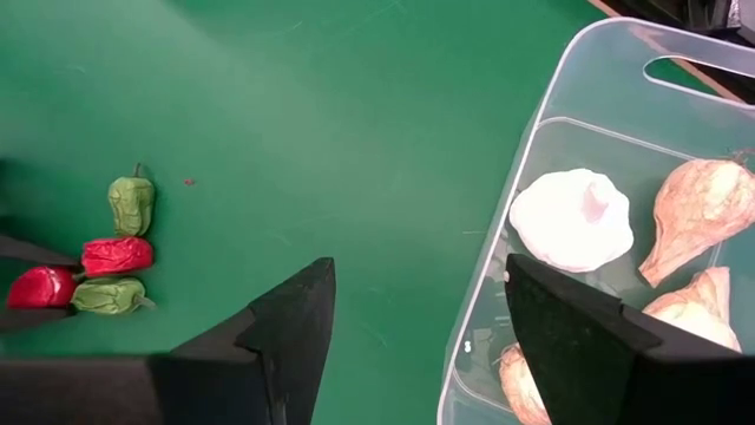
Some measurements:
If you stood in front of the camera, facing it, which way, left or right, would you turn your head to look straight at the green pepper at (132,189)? right
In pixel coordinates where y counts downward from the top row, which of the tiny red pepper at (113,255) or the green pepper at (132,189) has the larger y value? the tiny red pepper
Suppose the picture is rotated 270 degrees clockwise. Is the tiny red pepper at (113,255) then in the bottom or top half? bottom
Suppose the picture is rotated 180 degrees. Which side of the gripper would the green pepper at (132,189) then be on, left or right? right
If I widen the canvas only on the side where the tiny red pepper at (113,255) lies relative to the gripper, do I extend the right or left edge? left
